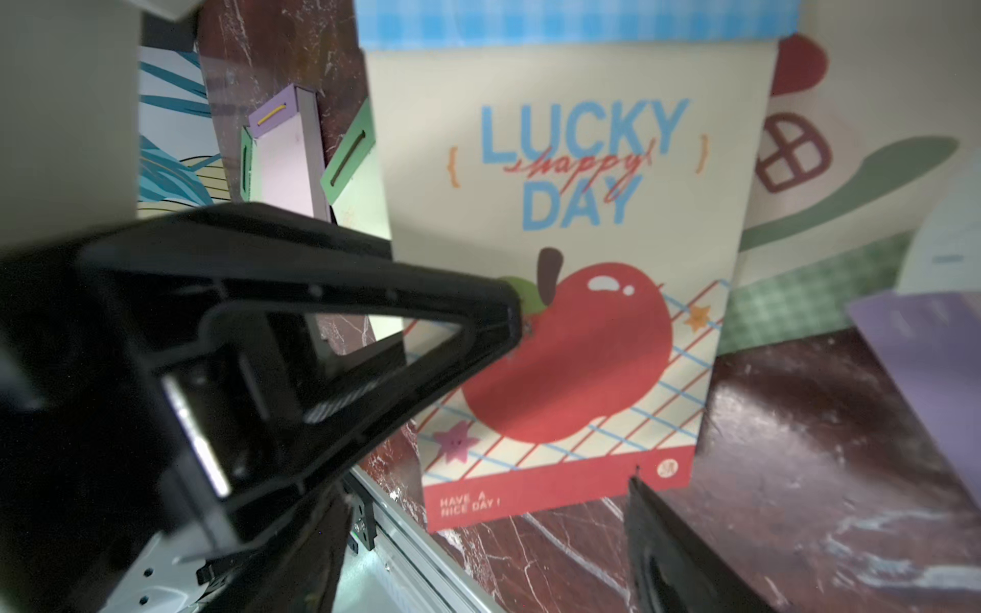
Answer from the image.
displacement to the thin apple-printed cover page located at (567, 162), fingertip origin, gripper axes
(in centimetres) Tell me briefly.
That's 2.2 cm to the right, 7.8 cm up and 3.6 cm forward.
